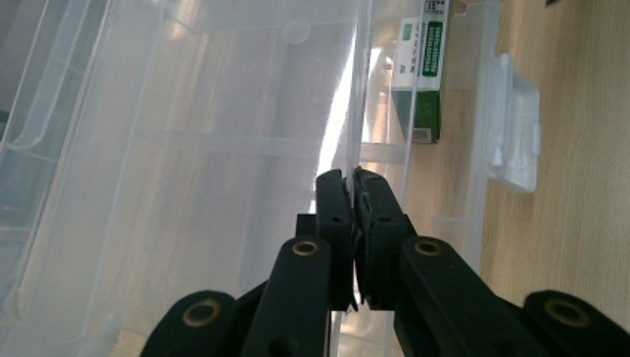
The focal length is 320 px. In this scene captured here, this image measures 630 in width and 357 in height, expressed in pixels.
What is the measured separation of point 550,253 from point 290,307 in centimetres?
24.2

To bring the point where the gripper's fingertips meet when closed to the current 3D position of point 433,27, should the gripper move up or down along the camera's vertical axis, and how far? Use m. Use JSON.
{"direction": "up", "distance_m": 0.096}

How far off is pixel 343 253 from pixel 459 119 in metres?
0.225

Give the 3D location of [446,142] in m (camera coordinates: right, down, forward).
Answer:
(0.108, -0.029, 0.266)

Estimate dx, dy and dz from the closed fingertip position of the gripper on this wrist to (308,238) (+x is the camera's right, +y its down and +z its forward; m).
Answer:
(-0.011, 0.007, -0.036)

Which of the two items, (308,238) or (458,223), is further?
(458,223)

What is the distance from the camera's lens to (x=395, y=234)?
0.079 metres

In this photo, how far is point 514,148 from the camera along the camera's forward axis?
19.6 cm

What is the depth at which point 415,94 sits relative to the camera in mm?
187

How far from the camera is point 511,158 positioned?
0.195 m

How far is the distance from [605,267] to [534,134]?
0.348ft

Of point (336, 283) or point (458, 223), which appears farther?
point (458, 223)

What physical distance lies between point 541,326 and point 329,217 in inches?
1.91

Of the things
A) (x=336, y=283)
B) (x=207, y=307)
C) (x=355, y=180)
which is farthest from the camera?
(x=355, y=180)

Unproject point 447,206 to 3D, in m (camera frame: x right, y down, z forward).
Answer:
(0.105, 0.022, 0.255)

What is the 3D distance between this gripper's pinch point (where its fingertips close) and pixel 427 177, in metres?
0.172

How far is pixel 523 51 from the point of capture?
262mm

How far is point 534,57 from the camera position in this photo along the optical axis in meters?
0.258

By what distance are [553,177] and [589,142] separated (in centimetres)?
3.6

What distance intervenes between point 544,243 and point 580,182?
5.1cm

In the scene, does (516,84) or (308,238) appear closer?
(308,238)

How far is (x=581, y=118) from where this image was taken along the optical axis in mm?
238

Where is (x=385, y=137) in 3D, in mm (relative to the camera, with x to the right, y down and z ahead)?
(62, -35, 285)

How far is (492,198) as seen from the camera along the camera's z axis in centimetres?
24.6

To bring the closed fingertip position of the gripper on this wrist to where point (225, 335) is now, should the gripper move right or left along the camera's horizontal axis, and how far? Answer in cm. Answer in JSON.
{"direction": "left", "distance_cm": 2.4}

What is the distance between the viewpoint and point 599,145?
231mm

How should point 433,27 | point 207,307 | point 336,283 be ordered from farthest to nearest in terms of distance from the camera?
point 433,27 → point 336,283 → point 207,307
